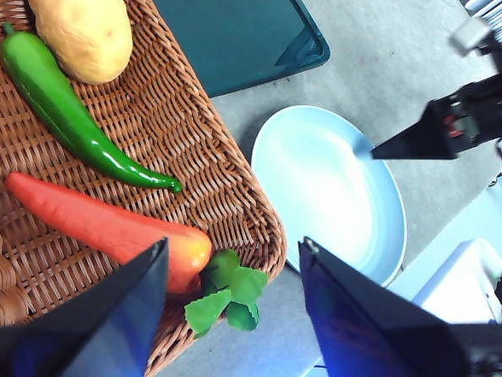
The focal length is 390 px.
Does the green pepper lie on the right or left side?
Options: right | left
left
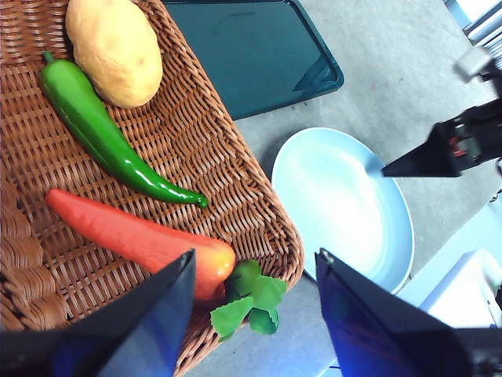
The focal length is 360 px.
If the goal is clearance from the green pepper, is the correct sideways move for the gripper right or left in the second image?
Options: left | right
right
